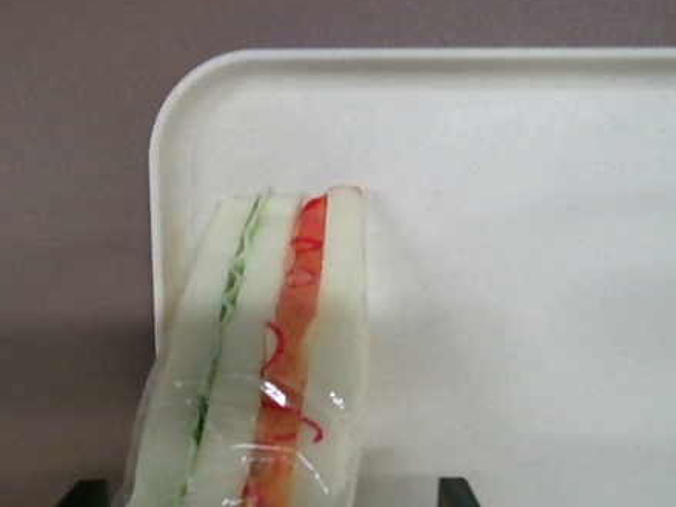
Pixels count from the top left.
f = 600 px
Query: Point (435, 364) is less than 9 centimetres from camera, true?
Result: No
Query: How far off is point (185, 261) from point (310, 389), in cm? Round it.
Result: 8 centimetres
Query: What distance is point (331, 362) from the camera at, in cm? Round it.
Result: 16 centimetres
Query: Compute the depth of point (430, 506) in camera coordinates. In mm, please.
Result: 205 millimetres
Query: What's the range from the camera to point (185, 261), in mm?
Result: 205 millimetres
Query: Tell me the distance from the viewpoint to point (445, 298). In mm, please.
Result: 202 millimetres
